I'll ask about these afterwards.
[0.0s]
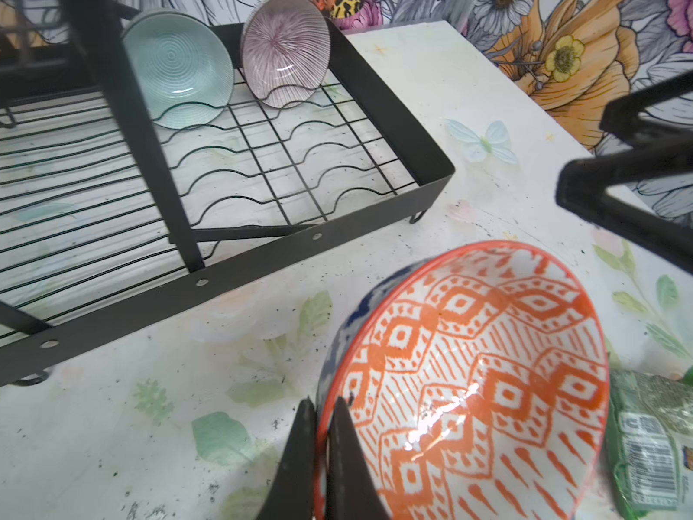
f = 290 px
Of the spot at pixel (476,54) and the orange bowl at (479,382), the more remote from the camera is the spot at pixel (476,54).
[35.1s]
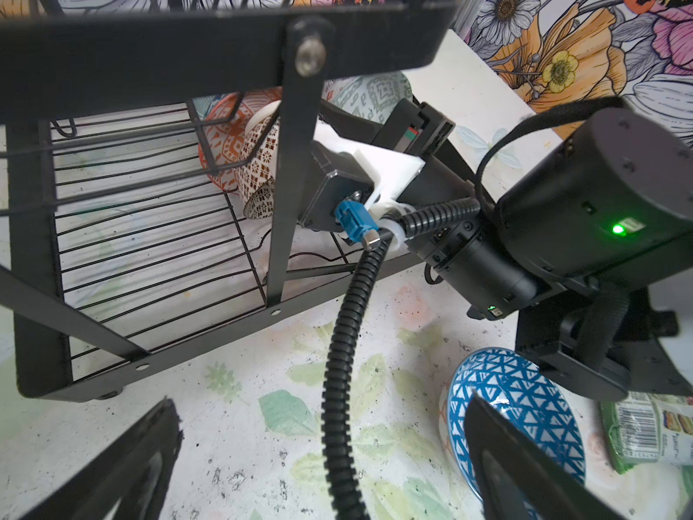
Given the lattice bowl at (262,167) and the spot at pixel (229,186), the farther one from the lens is the spot at pixel (229,186).
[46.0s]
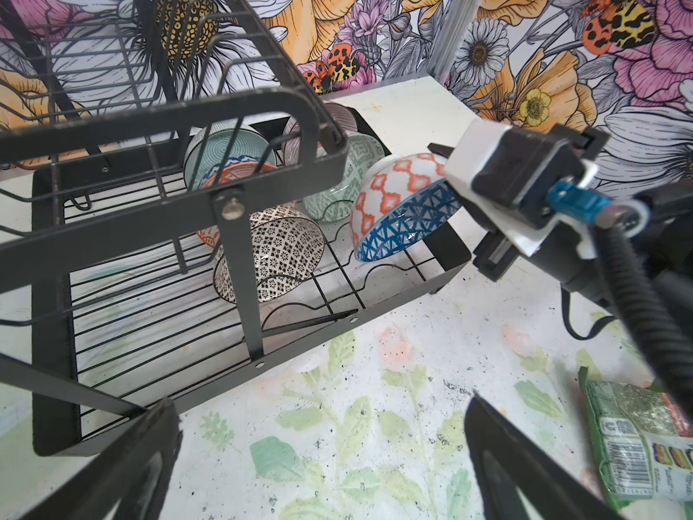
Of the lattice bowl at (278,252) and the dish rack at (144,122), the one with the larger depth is the lattice bowl.
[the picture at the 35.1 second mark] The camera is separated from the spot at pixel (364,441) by 0.261 meters.
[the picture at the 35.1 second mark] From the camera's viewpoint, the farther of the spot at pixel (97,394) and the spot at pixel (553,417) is the spot at pixel (553,417).
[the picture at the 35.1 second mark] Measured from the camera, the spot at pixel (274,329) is 0.277 meters away.
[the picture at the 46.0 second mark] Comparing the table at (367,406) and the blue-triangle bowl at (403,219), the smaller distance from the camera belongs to the blue-triangle bowl.
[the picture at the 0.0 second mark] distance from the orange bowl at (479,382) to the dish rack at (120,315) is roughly 0.225 meters
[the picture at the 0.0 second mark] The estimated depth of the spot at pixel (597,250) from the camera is 0.392 meters.
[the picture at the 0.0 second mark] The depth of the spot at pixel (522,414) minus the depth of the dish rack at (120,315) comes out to -0.047 meters.
